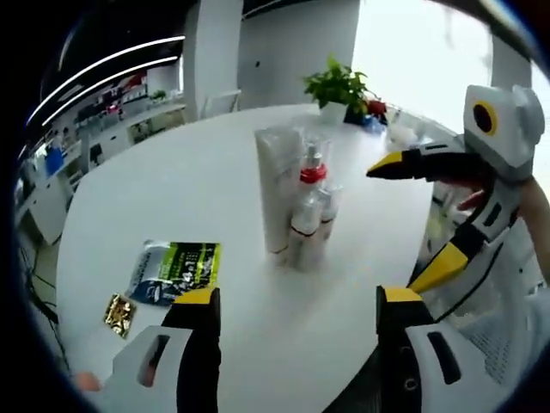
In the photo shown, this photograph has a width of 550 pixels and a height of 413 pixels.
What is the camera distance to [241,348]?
0.16 m

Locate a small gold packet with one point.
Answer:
[119,314]

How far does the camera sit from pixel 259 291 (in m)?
0.22

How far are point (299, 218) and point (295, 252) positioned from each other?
57 millimetres

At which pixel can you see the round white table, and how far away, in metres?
[163,189], 0.370 metres

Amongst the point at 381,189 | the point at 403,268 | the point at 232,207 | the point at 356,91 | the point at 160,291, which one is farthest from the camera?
the point at 356,91

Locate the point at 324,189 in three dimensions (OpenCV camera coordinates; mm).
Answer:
(35, -24, 198)

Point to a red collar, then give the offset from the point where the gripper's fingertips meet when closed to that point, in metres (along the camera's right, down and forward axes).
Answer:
(312,172), offset (0.024, -0.094, 0.076)

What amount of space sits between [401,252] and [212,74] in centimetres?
290.6

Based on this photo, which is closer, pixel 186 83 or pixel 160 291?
pixel 160 291

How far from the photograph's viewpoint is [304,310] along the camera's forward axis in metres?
0.21

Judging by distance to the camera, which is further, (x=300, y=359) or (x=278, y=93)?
(x=278, y=93)

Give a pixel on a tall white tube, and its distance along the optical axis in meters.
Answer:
[278, 191], 0.171 meters

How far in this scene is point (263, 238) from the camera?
290mm

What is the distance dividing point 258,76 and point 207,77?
38.04 inches

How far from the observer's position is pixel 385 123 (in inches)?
43.40

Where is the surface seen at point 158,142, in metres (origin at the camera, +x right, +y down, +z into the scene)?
(-0.629, -0.321, 0.635)

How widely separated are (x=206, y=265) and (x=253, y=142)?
483 mm

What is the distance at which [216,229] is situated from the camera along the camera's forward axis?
0.30 m

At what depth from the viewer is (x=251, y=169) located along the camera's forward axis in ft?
1.49

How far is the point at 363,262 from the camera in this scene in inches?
10.47

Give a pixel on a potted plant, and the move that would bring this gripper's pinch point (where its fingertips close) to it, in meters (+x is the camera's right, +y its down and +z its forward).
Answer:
(338, 86), offset (0.238, -0.697, 0.640)
